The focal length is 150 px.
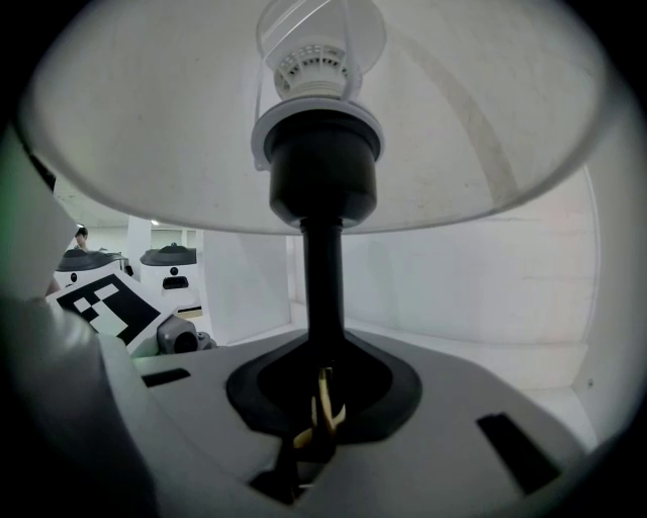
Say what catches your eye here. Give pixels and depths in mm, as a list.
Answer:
- black socket (325, 163): 72 mm

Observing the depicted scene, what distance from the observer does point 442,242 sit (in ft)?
0.731

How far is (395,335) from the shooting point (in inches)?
10.42

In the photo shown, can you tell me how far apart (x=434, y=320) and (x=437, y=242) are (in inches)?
5.45

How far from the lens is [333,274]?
0.084 meters

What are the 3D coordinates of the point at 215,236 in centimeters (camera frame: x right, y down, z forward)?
(-25.1, -4.4, 29.8)

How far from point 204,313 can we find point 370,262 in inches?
23.48

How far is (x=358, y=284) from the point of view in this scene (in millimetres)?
333

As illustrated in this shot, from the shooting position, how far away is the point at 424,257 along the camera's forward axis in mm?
244

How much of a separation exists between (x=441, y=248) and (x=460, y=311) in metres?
0.112

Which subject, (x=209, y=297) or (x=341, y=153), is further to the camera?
(x=209, y=297)

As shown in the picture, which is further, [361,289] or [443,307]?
[361,289]

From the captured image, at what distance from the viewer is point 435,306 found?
0.230 meters

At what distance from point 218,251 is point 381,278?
14.17 inches

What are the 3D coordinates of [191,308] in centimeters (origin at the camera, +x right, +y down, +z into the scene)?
(-89.1, 34.4, 77.7)

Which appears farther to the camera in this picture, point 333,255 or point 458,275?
point 458,275

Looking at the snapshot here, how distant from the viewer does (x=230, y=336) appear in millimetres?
319

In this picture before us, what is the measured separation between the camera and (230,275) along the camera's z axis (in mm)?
324
